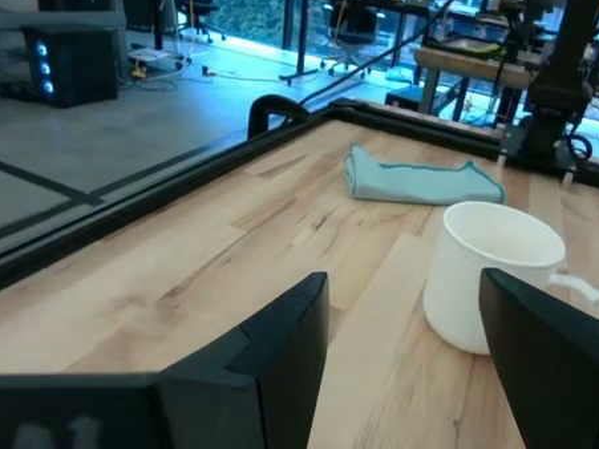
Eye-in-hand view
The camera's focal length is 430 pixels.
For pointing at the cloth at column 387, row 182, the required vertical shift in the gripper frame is down.
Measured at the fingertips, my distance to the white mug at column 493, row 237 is 23.9 centimeters.
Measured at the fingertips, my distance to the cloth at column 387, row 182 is 43.0 centimeters.
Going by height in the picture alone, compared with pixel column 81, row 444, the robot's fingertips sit higher.
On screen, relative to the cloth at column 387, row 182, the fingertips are lower.
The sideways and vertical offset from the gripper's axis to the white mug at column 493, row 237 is 8.9 centimeters right and 7.4 centimeters down.
